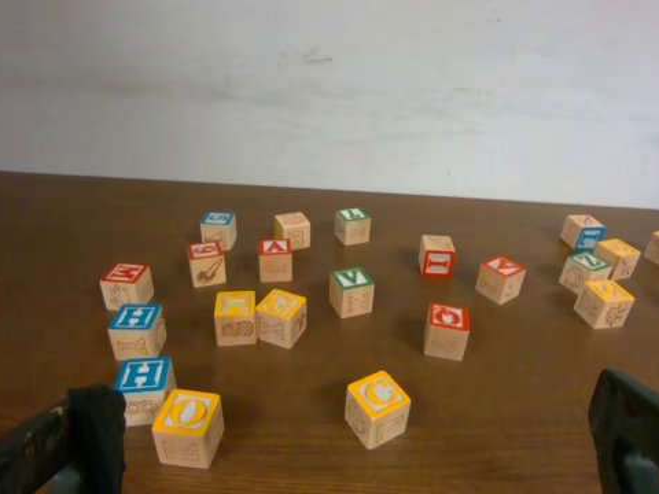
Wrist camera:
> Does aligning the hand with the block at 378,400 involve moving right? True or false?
True
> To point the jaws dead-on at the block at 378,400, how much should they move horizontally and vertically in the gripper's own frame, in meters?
Right: 0.022m, then down: 0.134m
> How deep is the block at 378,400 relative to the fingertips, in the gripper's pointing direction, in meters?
0.137m
